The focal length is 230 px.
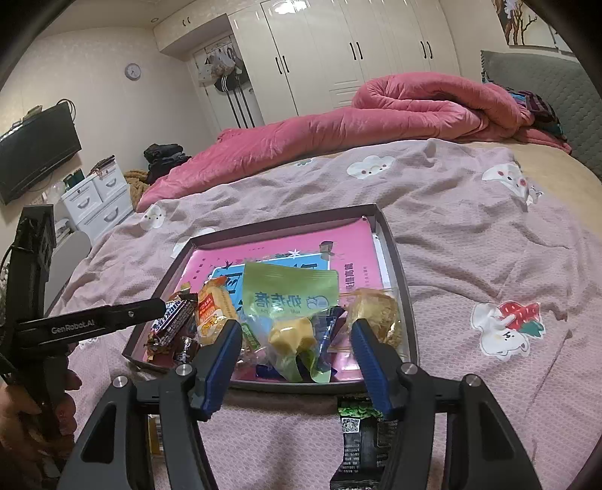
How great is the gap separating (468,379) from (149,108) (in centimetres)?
289.5

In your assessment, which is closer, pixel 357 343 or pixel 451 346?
pixel 357 343

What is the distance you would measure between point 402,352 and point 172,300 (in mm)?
263

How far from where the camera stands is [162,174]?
5.519 ft

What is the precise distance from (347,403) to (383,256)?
0.529ft

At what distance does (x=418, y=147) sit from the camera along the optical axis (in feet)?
1.233

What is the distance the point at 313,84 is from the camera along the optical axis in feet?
6.207

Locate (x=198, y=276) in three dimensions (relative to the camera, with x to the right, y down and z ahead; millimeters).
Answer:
(-148, 19, 320)

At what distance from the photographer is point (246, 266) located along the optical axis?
164 millimetres

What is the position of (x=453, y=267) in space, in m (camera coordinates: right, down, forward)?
(0.157, 0.003, 0.197)

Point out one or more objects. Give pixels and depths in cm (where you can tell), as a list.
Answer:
- yellow candy (294, 334): 14.5 cm
- pink bedspread (470, 245): 20.9 cm
- clear-wrapped pastry (376, 313)
- green pouch (290, 290): 17.6 cm
- orange-red biscuit pack (213, 309): 22.3 cm
- shallow dark tray (286, 222): 32.5 cm

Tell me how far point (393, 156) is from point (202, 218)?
0.403 meters

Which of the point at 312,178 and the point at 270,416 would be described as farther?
the point at 312,178

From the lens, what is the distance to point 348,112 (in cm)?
60.6

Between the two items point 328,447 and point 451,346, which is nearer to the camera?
point 328,447

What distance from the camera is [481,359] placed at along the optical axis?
0.127 meters

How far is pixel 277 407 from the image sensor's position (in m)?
0.160

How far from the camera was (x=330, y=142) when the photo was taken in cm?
63.0
